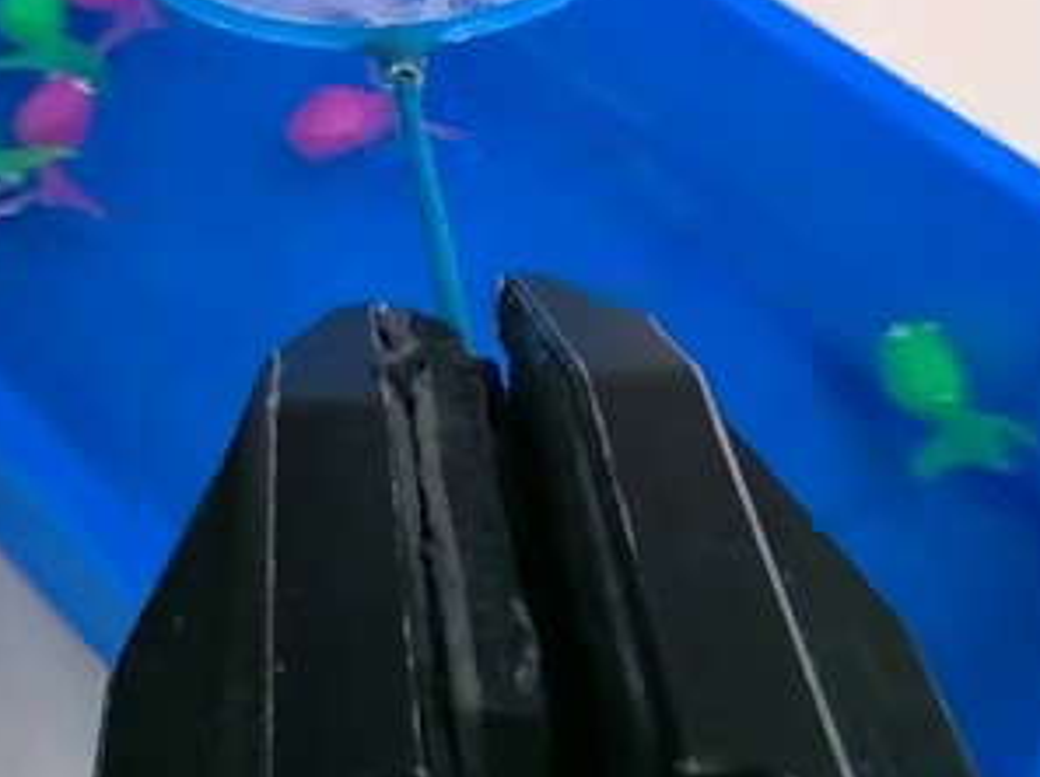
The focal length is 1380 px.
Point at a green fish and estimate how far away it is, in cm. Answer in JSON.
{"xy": [919, 372], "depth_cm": 29.9}
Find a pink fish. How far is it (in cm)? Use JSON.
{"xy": [337, 120], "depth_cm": 32.8}
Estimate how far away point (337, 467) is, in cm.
6.8
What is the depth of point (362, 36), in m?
0.185
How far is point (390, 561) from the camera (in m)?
0.063
